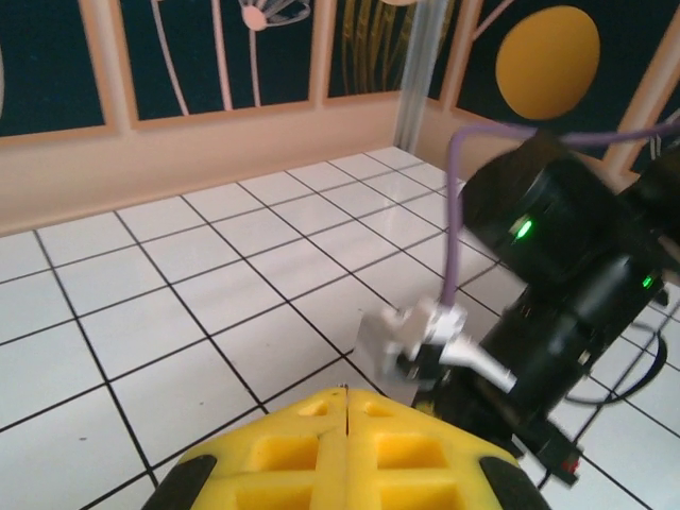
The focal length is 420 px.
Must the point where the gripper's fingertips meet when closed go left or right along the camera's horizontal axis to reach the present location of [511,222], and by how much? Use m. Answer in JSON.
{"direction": "right", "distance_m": 0.085}

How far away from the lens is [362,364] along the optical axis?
1.406ft

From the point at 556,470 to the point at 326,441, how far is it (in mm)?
218

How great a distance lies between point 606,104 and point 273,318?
24.73 inches

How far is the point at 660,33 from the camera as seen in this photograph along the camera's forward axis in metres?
0.60

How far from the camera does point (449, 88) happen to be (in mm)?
874

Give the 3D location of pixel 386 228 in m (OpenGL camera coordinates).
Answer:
(0.075, 0.044, -0.653)

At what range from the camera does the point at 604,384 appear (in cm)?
44.2

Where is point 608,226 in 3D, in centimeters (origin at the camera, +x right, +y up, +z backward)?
(14.0, 1.6, -21.5)

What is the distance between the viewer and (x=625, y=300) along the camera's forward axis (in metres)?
0.23

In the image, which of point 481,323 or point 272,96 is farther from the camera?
point 272,96

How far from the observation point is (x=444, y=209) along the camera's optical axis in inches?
28.52

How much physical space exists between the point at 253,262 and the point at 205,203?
0.17 m

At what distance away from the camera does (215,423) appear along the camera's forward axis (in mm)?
359

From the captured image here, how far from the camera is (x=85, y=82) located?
0.54m

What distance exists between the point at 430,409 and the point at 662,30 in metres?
0.67

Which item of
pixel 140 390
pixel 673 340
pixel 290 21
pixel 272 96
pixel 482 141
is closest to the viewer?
pixel 140 390

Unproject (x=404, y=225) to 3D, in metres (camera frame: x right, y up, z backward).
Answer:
(0.105, 0.050, -0.665)

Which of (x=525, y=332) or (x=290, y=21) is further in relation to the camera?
(x=290, y=21)

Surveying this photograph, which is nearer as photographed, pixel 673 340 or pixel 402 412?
pixel 402 412

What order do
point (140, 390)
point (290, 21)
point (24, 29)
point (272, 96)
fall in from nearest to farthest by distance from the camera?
point (140, 390), point (24, 29), point (290, 21), point (272, 96)

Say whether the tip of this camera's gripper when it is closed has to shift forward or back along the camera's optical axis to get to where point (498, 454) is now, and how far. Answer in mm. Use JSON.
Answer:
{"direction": "back", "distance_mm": 29}

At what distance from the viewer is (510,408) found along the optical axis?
0.23m

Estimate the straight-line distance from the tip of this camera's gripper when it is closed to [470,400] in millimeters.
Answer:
170

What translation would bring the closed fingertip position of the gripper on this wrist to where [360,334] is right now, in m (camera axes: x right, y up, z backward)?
(0.012, -0.011, -0.155)

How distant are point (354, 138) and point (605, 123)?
0.46 m

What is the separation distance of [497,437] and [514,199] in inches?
5.48
